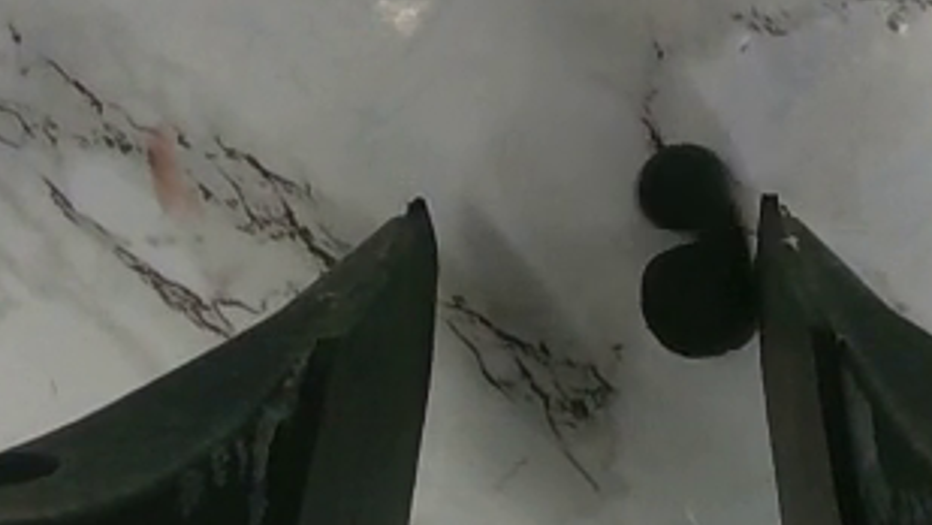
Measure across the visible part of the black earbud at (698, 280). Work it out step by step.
True span ≈ 3.1 cm
Opposite edges: (691, 145), (702, 356)
Apparent span = √((702 - 691)² + (356 - 145)²) = 211 px
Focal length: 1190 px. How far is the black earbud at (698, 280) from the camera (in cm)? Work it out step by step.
Distance = focal length × true span / apparent span = 1190 × 3.1 / 211 = 17.5 cm
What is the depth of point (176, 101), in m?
0.165
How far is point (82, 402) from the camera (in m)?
0.176
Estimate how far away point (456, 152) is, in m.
0.164
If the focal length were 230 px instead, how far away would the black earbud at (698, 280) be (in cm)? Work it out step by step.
Distance = focal length × true span / apparent span = 230 × 3.1 / 211 = 3.4 cm
